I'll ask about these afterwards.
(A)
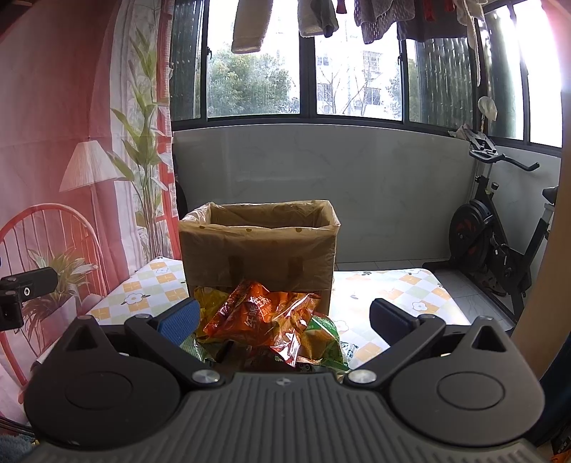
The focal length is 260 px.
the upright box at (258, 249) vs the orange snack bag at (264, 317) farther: upright box
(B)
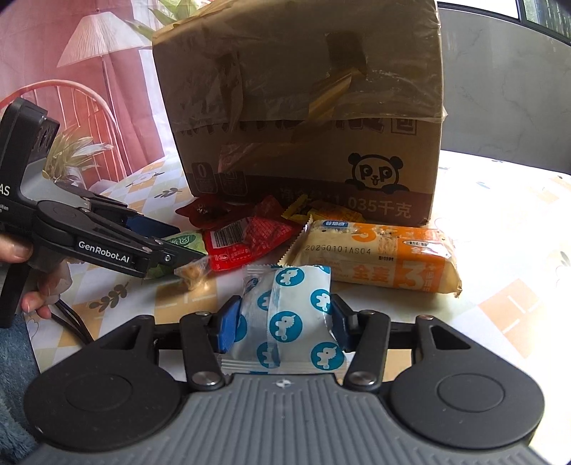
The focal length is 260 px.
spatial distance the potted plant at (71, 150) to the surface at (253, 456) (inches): 24.8
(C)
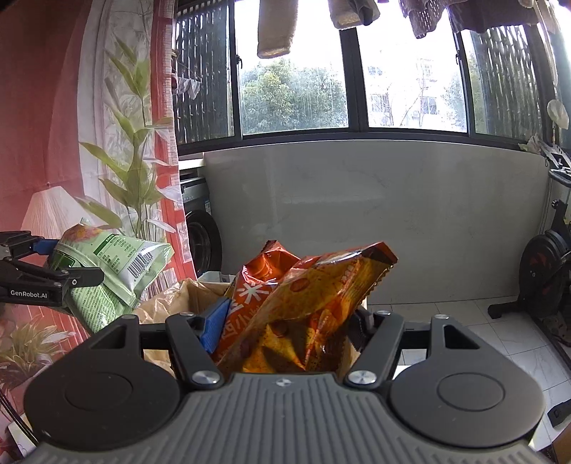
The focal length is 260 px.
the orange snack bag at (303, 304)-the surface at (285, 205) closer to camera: orange snack bag at (303, 304)
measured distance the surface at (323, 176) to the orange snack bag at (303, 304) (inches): 53.6
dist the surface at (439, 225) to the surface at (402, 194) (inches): 11.8
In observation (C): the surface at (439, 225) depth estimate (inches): 52.5
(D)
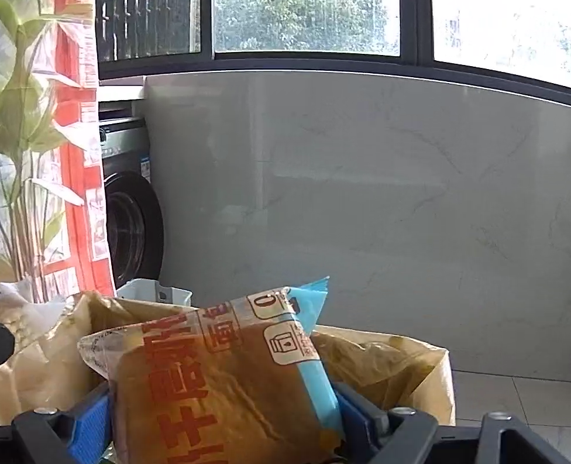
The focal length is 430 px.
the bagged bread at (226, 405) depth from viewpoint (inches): 4.4
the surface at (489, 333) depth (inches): 55.7
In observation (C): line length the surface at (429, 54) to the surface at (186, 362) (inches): 72.7
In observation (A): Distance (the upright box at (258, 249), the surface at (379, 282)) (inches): 16.0
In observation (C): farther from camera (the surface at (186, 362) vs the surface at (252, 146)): surface at (252, 146)
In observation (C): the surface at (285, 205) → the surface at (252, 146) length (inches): 15.1
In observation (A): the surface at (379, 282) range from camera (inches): 27.9
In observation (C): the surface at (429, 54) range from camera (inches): 45.9
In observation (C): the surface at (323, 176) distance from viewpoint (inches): 55.4
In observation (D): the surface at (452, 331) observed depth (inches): 56.7
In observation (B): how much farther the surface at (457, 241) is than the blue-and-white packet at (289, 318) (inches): 3.2
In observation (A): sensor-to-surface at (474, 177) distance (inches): 65.6
